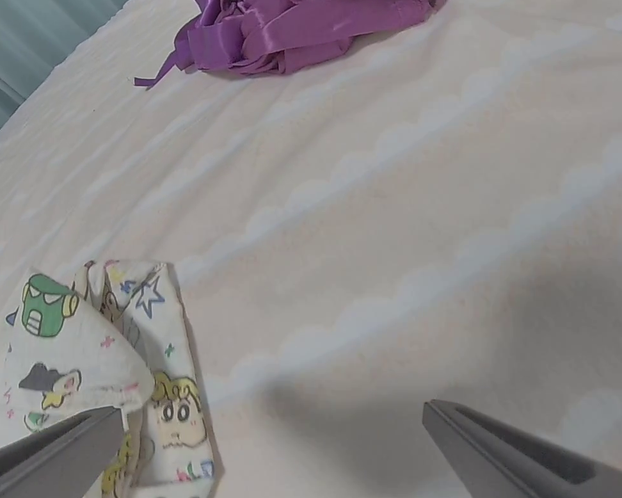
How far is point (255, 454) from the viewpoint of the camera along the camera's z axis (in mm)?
128

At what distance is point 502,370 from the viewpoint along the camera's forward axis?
0.111 metres

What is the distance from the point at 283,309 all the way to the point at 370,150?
9.7 centimetres

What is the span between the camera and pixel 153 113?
0.987ft

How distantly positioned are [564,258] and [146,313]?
0.684ft

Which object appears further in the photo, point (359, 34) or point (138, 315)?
point (359, 34)

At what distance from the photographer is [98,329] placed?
161mm

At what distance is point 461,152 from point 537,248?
2.34 inches

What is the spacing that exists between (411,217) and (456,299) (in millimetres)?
43

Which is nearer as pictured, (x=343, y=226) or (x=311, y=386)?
(x=311, y=386)

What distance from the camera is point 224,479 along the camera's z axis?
4.94 inches

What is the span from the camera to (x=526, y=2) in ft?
0.603

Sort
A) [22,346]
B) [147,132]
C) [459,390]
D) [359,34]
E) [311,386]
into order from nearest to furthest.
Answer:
[459,390], [311,386], [22,346], [359,34], [147,132]

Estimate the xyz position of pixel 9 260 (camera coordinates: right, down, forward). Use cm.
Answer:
(-37.2, 1.6, 31.1)

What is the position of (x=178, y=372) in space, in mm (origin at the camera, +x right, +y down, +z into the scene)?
(-66, 63, 155)

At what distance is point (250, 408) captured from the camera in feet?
0.455

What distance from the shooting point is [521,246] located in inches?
5.03

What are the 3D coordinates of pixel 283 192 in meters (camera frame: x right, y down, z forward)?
(-0.015, -0.032, 0.188)

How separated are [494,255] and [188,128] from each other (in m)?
0.243

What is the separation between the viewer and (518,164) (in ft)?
0.468

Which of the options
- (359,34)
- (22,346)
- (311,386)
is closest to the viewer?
(311,386)

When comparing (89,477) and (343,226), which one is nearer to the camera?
(89,477)

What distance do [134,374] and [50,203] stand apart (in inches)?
12.18
